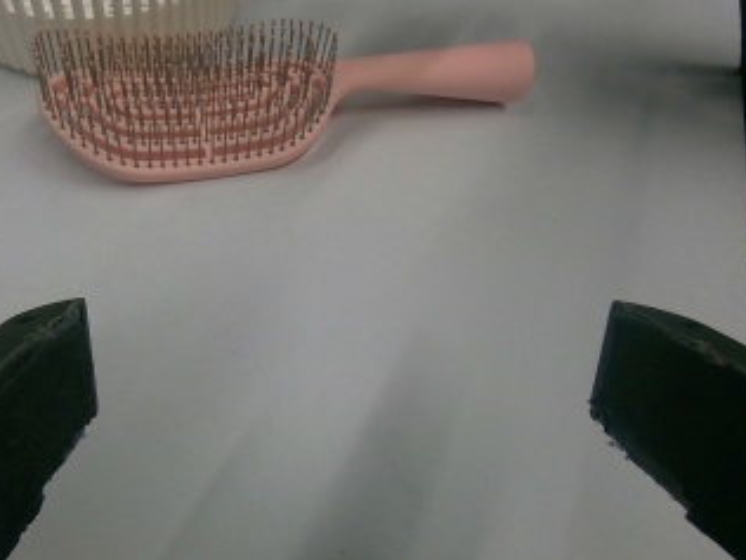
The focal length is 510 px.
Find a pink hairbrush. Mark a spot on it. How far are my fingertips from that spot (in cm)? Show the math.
Where the fingertips would meet: at (341, 317), depth ≈ 11.4 cm
Pink hairbrush: at (199, 105), depth ≈ 21.9 cm
Ahead = object depth - fingertip depth = 21.9 - 11.4 = 10.5 cm
Right of the fingertips ≈ -5.1 cm
Down from the fingertips ≈ -8.4 cm
Total distance = sqrt(ahead^2 + right^2 + down^2) = sqrt(10.5^2 + (-5.1)^2 + (-8.4)^2) = 14.4 cm
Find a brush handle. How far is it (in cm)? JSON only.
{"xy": [482, 72], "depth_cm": 24.3}
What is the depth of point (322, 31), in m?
0.294
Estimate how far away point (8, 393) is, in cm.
6.8
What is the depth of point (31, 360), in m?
0.072
